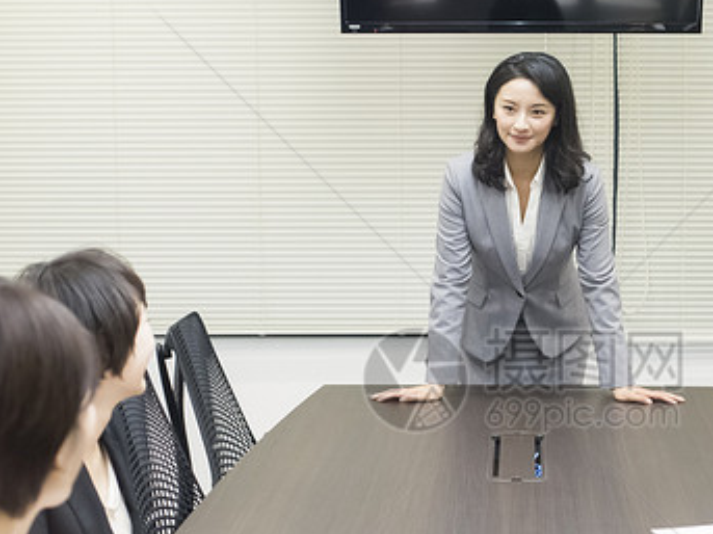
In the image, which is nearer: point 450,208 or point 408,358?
point 450,208

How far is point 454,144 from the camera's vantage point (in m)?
5.03

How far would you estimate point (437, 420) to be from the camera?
364cm

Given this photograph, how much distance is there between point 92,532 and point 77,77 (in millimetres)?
2999

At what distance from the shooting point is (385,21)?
4.68 metres

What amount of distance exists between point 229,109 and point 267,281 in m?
0.57

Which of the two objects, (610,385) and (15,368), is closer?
(15,368)

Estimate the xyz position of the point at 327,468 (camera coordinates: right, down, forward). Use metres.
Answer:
(-0.06, 0.42, 3.21)

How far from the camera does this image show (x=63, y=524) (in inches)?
89.9

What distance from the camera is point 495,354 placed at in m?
4.13

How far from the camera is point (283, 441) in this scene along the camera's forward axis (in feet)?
11.4

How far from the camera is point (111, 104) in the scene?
5.12 meters

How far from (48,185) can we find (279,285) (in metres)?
0.81

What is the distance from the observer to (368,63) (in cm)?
504

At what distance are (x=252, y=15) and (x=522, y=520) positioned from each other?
270cm

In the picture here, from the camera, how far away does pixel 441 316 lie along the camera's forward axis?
4.08 m

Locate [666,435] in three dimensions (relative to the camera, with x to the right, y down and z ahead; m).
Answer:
(0.70, 0.38, 3.42)

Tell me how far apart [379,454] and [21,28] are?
2.41 meters

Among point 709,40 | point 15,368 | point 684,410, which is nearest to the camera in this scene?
point 15,368

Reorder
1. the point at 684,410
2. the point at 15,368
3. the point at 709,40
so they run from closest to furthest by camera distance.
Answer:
the point at 15,368, the point at 684,410, the point at 709,40

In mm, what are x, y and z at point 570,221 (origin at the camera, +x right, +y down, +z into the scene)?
(564, -122, 4034)

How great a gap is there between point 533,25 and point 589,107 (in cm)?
46
